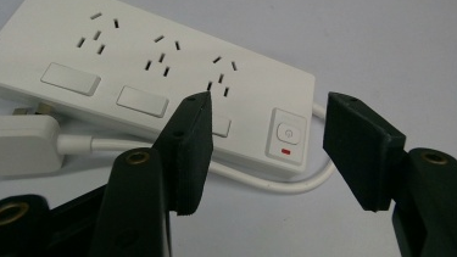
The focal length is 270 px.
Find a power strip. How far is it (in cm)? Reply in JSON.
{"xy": [132, 68], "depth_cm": 17.7}
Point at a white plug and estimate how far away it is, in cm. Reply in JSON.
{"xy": [20, 144], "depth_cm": 13.6}
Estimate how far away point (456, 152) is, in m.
0.282
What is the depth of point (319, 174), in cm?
21.5
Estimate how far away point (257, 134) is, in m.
0.189
